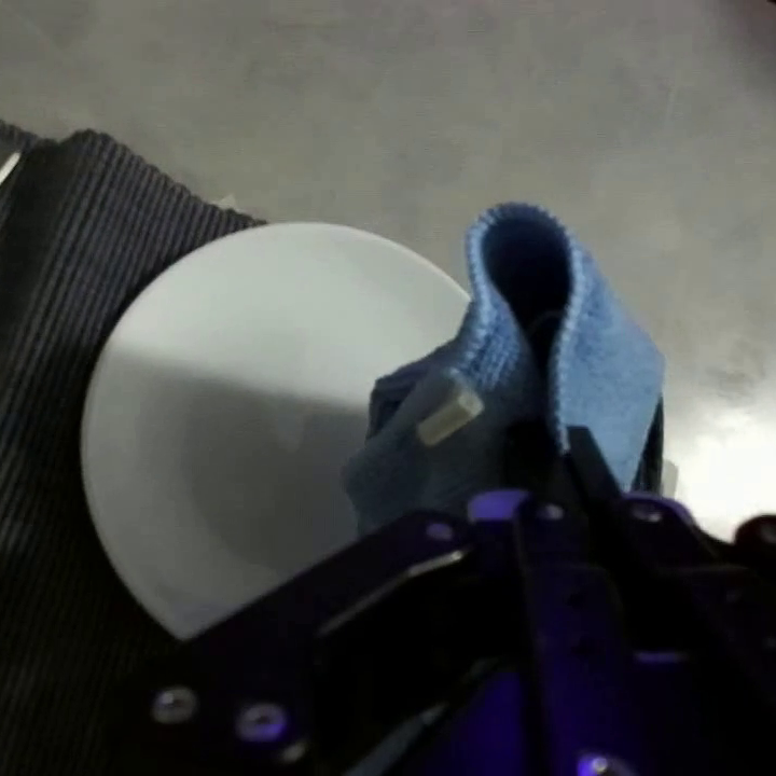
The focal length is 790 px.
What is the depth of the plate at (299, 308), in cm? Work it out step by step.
Real size: about 13.1 cm
Edge pixels: (147, 610), (334, 226)
Apparent size = sqrt((334 - 147)^2 + (610 - 226)^2) = 427 px
Distance = focal length * real size / apparent size = 790 * 13.1 / 427 = 24.2 cm
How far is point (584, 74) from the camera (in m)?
0.326
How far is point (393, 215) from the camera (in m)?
0.286
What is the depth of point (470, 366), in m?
0.157
